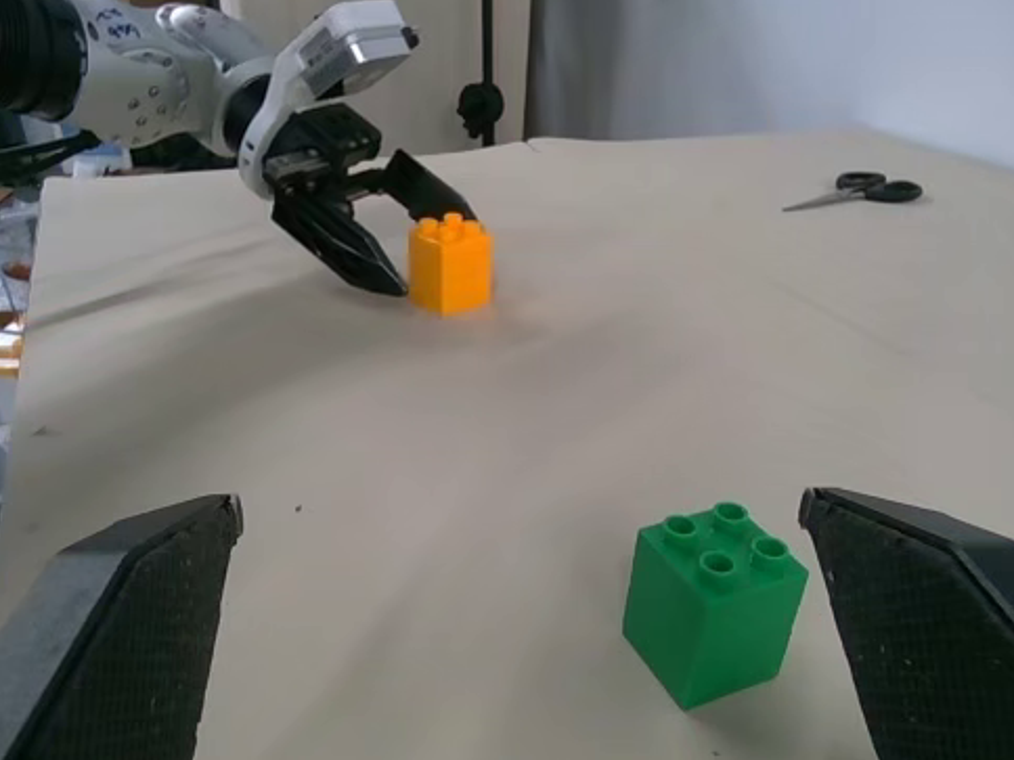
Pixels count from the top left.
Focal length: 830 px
1. Give the 3D distance separating the orange cube near <449, 264> and the green cube near <715, 599>.
About 10.4 inches.
2. Teleop here, how wide is the green cube near <715, 599> so I can set the jaws?
About 1.9 inches.
3. How far from the camera would you say the orange cube near <449, 264> is?
About 16.5 inches.
4. depth of the green cube near <715, 599>
About 7.9 inches.
